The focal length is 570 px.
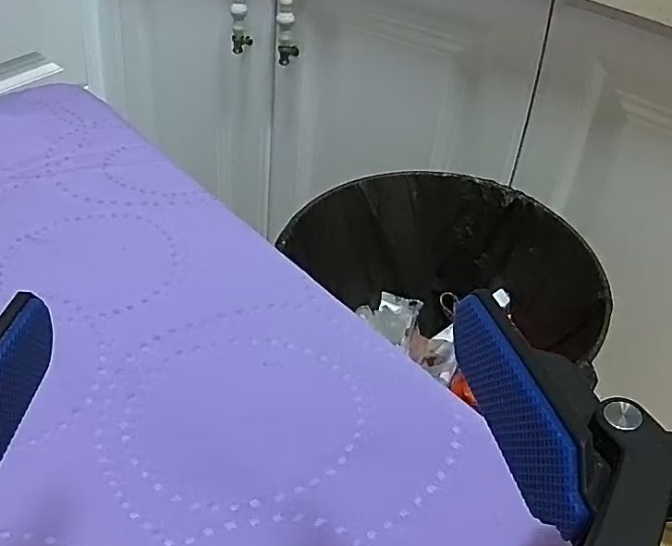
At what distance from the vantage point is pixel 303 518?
21.1 cm

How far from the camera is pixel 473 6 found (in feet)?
1.724

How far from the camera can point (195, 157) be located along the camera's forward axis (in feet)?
2.979

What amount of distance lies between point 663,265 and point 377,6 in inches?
16.90

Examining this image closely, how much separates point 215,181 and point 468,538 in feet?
2.587

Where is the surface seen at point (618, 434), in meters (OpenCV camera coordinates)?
(0.044, 0.027, 0.079)

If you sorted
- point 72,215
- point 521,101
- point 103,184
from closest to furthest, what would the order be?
point 72,215
point 103,184
point 521,101

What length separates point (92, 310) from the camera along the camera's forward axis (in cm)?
27.1

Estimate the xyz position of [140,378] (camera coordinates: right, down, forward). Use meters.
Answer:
(-0.086, 0.050, 0.246)

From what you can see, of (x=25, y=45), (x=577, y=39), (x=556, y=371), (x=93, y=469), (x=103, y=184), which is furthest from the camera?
(x=25, y=45)

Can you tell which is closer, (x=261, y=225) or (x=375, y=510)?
(x=375, y=510)

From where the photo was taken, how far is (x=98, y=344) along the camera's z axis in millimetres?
257

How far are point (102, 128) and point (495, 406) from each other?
0.400 meters

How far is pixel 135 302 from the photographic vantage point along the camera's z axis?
28.1 centimetres

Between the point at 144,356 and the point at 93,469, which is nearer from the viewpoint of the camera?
the point at 93,469

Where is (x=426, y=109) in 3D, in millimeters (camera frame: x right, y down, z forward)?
(106, -182, 626)

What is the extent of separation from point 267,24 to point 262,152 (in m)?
0.199

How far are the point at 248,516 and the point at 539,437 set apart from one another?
6.04 inches

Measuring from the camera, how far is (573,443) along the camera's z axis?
80 mm

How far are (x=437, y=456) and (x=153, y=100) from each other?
0.828 m

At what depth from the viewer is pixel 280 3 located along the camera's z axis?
0.618 m

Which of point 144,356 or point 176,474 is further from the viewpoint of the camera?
point 144,356

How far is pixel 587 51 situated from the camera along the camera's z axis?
0.486 metres
